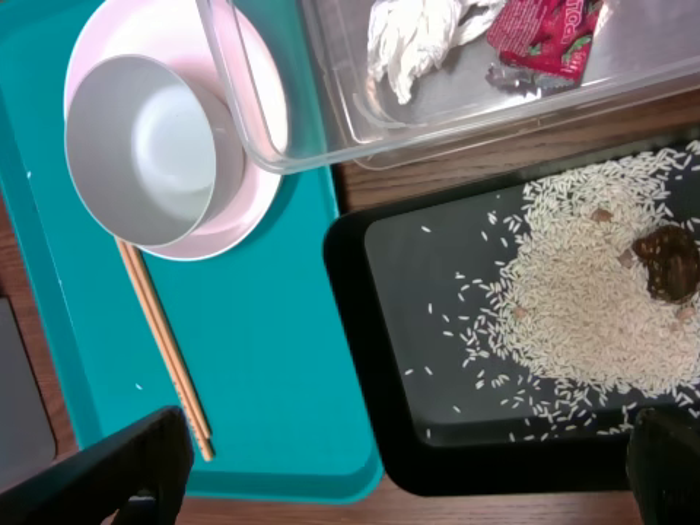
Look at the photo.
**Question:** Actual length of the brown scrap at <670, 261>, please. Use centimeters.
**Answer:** About 4.1 centimeters.

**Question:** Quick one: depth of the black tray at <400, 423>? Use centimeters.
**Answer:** About 33.1 centimeters.

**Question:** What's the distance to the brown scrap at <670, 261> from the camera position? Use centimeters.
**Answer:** About 24.4 centimeters.

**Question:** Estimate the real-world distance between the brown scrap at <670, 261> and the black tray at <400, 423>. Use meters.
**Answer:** About 0.201 meters.

